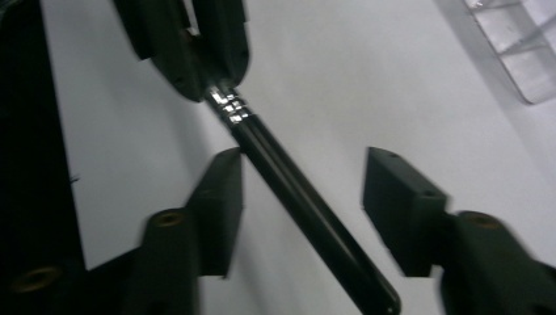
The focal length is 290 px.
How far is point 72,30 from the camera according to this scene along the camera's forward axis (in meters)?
0.159

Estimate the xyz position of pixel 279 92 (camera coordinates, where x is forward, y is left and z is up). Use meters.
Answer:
(0.171, -0.002, 0.039)

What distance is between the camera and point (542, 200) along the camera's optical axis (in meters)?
0.184

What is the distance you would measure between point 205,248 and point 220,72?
0.061 meters

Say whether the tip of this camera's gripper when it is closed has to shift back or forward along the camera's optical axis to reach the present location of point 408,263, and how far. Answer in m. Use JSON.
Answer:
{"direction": "back", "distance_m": 0.039}

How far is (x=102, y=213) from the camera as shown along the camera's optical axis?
13.6cm

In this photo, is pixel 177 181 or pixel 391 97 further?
pixel 391 97

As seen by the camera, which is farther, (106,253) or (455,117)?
(455,117)

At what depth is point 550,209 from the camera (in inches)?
7.20

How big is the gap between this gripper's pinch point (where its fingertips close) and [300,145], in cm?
5.4

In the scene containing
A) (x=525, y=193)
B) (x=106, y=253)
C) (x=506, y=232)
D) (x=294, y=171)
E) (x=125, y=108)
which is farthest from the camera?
(x=525, y=193)

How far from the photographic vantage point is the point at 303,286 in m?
0.143

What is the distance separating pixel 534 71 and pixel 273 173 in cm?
23.4

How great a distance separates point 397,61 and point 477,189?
0.322 ft

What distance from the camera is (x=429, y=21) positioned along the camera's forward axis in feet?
0.695

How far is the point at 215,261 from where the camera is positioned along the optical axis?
0.073 m

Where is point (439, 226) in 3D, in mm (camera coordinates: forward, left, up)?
(70, -40, -17)

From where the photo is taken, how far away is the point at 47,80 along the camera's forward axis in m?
0.154

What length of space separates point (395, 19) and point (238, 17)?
159mm

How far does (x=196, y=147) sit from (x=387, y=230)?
0.349ft

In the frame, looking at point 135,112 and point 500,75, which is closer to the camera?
point 135,112

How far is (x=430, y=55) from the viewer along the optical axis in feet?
0.663

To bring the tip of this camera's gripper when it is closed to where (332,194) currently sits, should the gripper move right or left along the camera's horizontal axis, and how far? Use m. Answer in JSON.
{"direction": "right", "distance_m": 0.022}

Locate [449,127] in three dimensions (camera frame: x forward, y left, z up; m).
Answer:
(0.187, -0.113, 0.019)

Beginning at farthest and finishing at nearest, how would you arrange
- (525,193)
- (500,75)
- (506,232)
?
1. (500,75)
2. (525,193)
3. (506,232)

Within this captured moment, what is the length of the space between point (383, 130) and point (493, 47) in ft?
0.399

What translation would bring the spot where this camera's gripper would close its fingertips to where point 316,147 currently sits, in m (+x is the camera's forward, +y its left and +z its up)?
(0.053, -0.014, 0.012)
